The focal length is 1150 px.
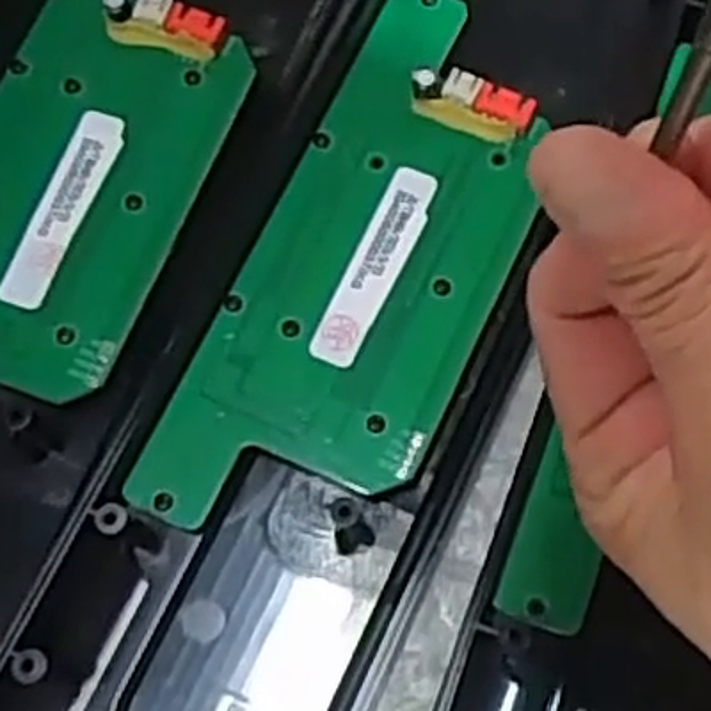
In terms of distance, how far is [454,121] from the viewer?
264mm

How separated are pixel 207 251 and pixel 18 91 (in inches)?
2.42

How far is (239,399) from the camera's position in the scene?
0.814 ft

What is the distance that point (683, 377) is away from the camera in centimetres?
15.2

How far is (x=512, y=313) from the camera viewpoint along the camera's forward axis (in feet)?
0.840

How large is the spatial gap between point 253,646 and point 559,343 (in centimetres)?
9.7

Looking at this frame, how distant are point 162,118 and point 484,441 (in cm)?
10.6

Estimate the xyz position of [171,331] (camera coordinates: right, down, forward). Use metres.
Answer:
(-0.040, -0.005, 0.255)

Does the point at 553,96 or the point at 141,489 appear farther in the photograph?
the point at 553,96

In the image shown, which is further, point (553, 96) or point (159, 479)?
point (553, 96)

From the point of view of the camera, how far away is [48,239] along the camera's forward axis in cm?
26.2

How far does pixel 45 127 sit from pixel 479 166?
101mm

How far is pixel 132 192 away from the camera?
26.5cm

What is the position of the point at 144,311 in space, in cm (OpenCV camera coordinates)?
(-4.6, -1.0, 25.7)

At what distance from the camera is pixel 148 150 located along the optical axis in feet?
0.879

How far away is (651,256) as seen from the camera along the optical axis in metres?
0.152

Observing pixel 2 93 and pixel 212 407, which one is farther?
pixel 2 93

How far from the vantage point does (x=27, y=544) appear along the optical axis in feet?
0.819

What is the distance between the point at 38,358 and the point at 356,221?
0.076 meters

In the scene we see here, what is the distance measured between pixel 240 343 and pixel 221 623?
5.9 cm

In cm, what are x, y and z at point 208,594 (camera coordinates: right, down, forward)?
(-3.0, 5.0, 24.4)
